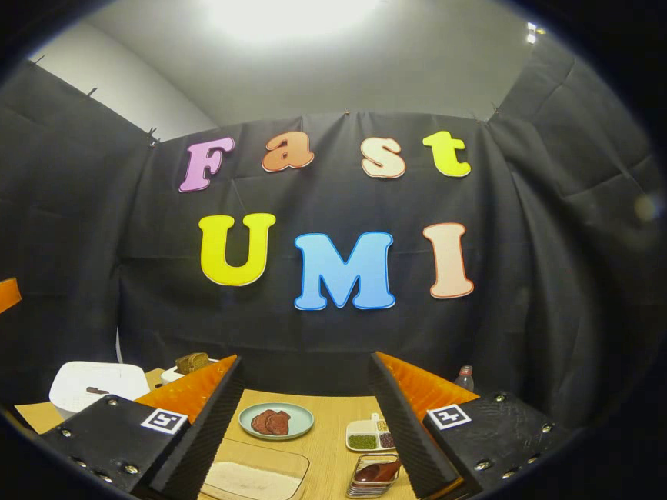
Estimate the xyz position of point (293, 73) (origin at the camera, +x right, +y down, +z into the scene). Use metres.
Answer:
(-0.313, -1.947, 1.777)

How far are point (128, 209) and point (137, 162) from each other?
365 millimetres

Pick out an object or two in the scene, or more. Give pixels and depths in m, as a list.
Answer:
- wooden table [331,415]: 0.573 m

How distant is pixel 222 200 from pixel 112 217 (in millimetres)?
678

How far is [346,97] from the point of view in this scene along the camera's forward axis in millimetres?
2142

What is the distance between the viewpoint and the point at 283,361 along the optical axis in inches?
30.95

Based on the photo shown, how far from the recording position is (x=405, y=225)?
0.897m

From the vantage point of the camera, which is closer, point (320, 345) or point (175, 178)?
point (320, 345)

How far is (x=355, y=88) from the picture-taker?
1.998 meters

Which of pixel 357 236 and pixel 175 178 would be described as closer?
pixel 357 236

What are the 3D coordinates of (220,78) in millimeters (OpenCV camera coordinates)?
(-1062, -1994, 1710)

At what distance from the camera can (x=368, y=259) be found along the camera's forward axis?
2.853 ft

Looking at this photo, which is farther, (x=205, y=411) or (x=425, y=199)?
(x=425, y=199)

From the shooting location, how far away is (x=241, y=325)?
2.710 feet

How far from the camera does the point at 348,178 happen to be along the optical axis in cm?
96.7

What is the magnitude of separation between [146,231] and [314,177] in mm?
862

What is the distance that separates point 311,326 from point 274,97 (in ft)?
8.482

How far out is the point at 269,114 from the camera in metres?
2.391
